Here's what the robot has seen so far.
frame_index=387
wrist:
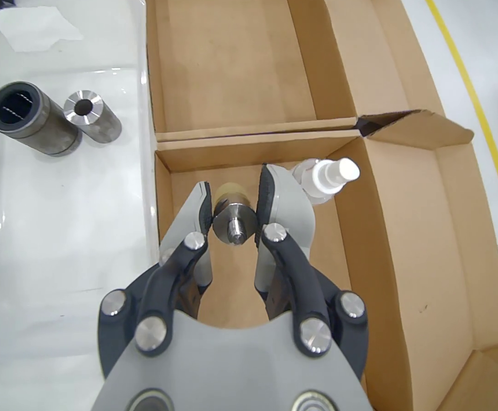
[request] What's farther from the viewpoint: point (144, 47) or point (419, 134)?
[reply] Point (419, 134) lies farther out.
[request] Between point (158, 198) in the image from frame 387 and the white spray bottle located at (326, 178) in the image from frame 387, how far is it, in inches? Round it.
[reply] They're about 5 in apart.
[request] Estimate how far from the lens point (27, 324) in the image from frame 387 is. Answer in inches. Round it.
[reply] 9 in, roughly.
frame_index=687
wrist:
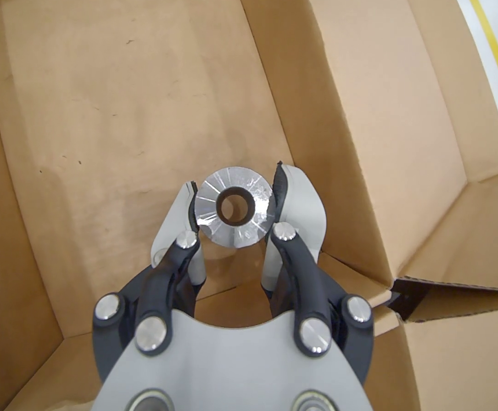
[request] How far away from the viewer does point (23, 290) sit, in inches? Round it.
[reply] I'd estimate 5 in.
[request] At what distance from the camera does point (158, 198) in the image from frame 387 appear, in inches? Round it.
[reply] 7 in or so.
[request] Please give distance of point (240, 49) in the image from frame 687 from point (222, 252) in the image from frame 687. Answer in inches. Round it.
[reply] Estimated: 6 in.
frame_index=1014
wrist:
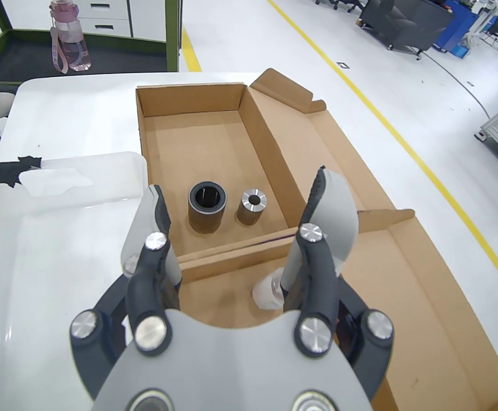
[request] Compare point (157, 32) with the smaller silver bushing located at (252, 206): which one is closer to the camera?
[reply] That's the smaller silver bushing located at (252, 206).
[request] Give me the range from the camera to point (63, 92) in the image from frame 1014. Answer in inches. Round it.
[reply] 16 in.
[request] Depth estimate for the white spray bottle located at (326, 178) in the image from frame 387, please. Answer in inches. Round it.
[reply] It's roughly 6 in from the lens.
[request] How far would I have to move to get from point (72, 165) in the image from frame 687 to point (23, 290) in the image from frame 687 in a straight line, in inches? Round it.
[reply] 3 in
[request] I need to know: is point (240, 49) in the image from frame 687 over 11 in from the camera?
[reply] no
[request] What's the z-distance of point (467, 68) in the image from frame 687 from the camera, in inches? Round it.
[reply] Approximately 8 in.
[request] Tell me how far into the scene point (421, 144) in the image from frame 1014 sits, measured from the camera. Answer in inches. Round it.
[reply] The depth is 68 in.
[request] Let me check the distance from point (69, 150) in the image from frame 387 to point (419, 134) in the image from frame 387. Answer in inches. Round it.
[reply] Roughly 16 in in a straight line.
